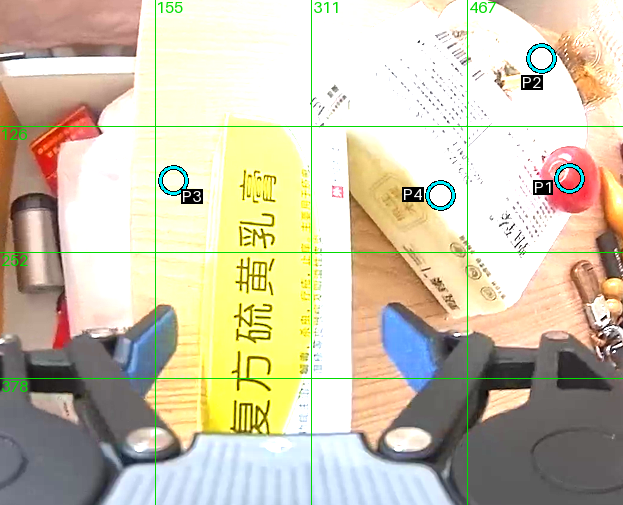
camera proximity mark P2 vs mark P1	Mark P1.
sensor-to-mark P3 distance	19.9 cm.
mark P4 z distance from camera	17.8 cm.
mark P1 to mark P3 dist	18.5 cm.
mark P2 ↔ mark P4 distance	21.3 cm.
